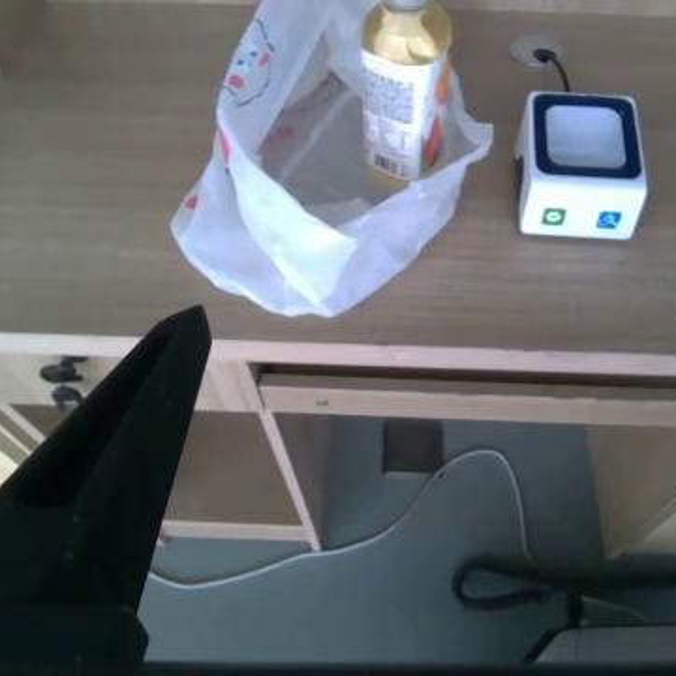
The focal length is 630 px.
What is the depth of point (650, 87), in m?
0.642
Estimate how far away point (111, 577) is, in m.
0.089
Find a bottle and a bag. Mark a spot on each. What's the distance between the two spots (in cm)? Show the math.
Bottle: at (412, 49), depth ≈ 44.4 cm
Bag: at (299, 235), depth ≈ 41.1 cm
Difference in the image plane ≈ 16.0 cm
Depth difference = 44.4 − 41.1 = 3.3 cm
Straight-line distance = √(difference in the image plane² + depth difference²) = √(16.0² + 3.3²) = 16.3 cm
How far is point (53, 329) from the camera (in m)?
0.470
